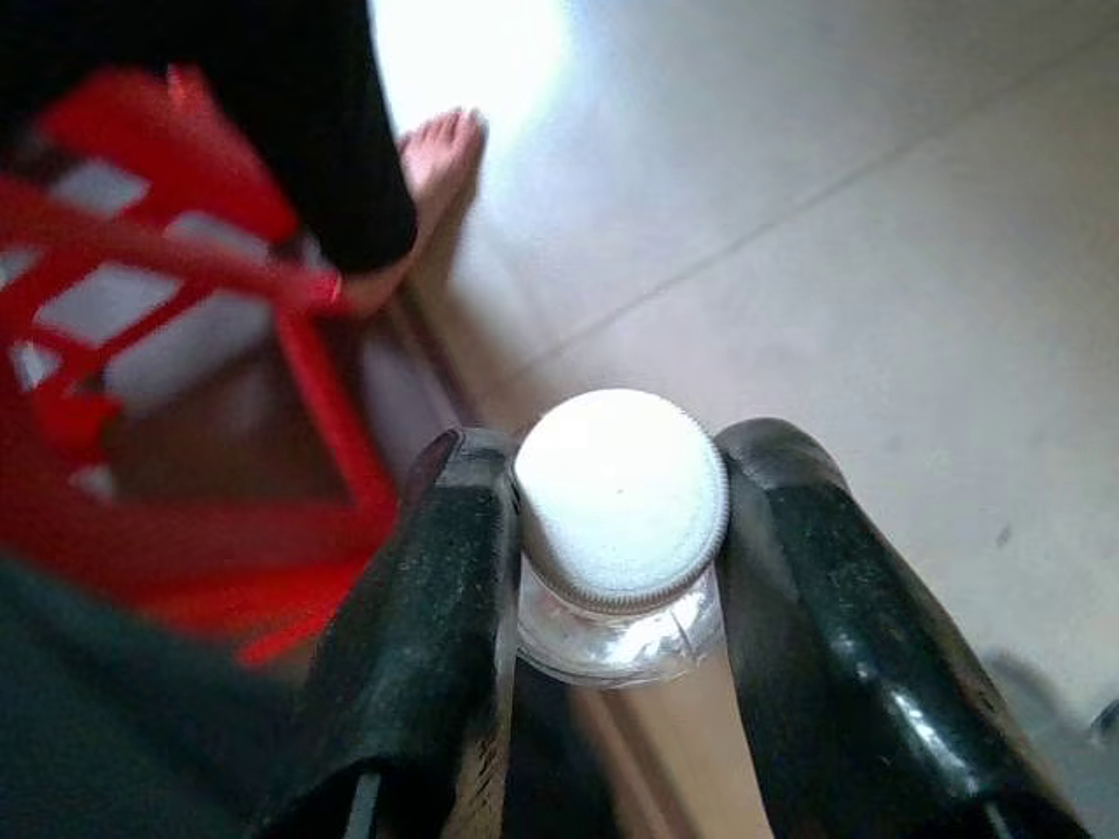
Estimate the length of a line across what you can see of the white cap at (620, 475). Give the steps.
Actual size ~ 2.8 cm
Endpoints: (608, 389), (639, 609)
Apparent size = sqrt((639 - 608)**2 + (609 - 389)**2) = 222 px
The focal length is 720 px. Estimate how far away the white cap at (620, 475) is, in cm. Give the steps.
Distance from the camera = focal length * actual size / apparent size = 720 * 2.8 / 222 = 9.1 cm
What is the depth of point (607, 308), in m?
0.702
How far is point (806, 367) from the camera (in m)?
0.660
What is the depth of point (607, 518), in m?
0.086
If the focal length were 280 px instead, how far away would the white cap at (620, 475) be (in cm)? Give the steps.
Distance from the camera = focal length * actual size / apparent size = 280 * 2.8 / 222 = 3.5 cm
